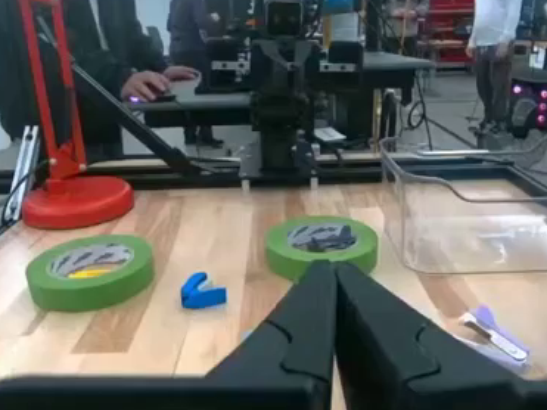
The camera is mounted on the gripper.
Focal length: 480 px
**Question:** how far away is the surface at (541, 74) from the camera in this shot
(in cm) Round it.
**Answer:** 432 centimetres

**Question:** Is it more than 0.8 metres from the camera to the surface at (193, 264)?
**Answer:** No

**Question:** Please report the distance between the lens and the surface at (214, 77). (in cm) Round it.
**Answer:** 60 centimetres

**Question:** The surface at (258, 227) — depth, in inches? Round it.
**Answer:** 24 inches

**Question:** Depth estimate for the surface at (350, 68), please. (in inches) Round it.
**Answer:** 23 inches

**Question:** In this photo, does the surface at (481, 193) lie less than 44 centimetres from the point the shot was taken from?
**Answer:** No

